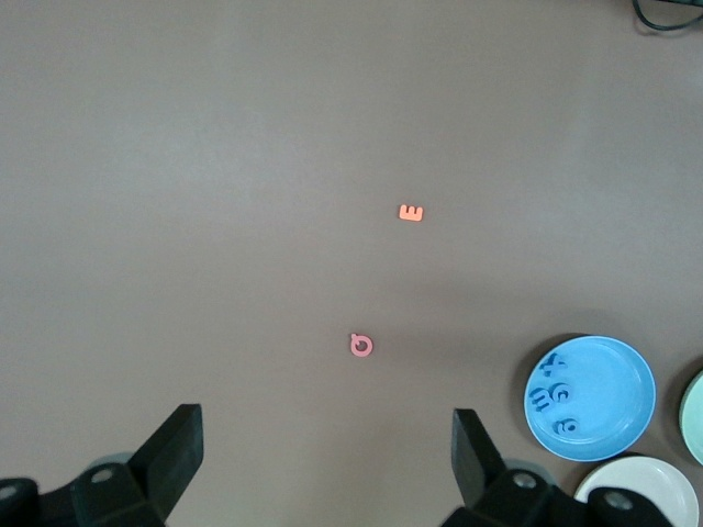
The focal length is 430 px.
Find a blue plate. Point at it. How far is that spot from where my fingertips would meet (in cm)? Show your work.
Where the fingertips would meet: pixel (328, 428), depth: about 16.4 cm
Blue plate: pixel (591, 390), depth: about 65.6 cm
Ahead = object depth - fingertip depth = 65.6 - 16.4 = 49.2 cm
Right of the fingertips: about 37.8 cm
Down from the fingertips: about 12.8 cm
Distance = sqrt(ahead^2 + right^2 + down^2) = sqrt(49.2^2 + 37.8^2 + 12.8^2) = 63.4 cm
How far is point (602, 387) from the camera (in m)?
0.656
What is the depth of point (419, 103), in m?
0.615
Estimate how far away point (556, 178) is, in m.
0.626
